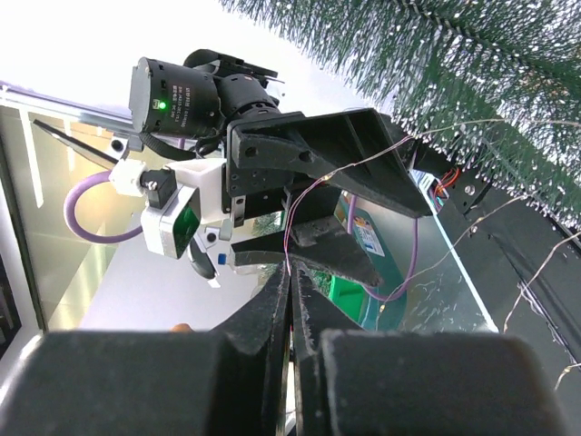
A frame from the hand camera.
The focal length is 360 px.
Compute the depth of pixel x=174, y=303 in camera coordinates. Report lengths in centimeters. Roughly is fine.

214 centimeters

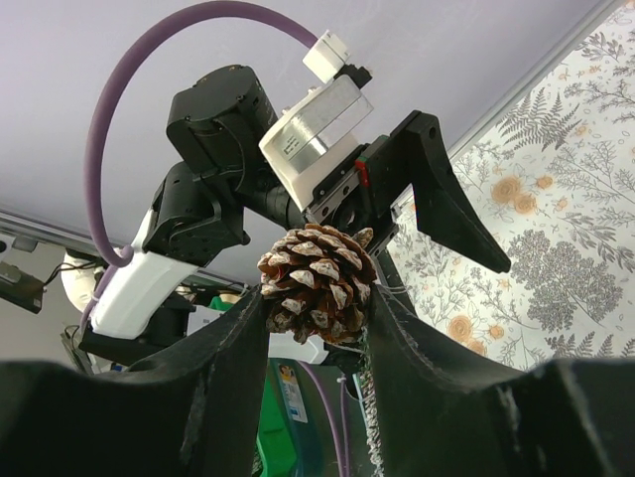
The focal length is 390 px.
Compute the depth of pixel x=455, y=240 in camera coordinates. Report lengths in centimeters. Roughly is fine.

29 centimeters

